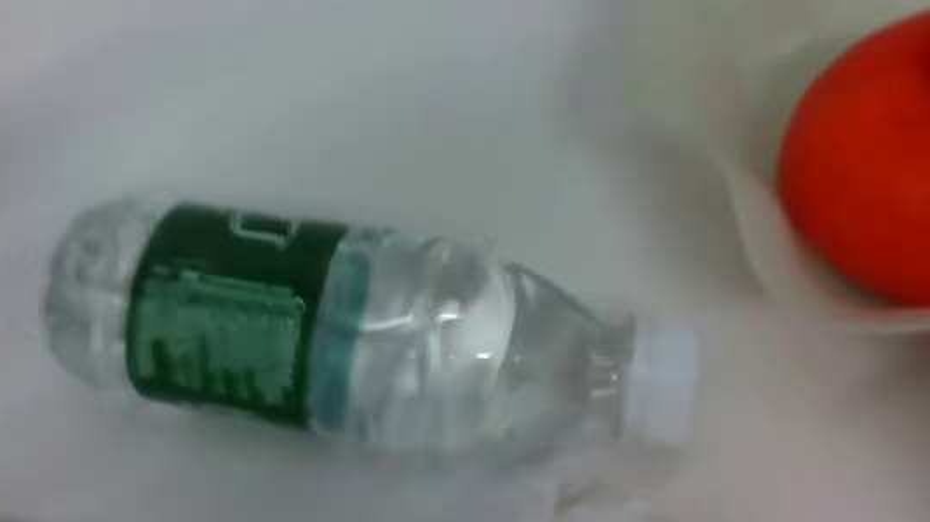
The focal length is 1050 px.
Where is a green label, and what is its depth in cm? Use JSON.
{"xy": [227, 284], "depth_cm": 27.5}
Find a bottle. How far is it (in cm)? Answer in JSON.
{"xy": [385, 340], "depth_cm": 27.0}
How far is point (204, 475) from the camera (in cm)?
30.8
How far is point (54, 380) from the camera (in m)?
0.334
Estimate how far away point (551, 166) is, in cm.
35.1
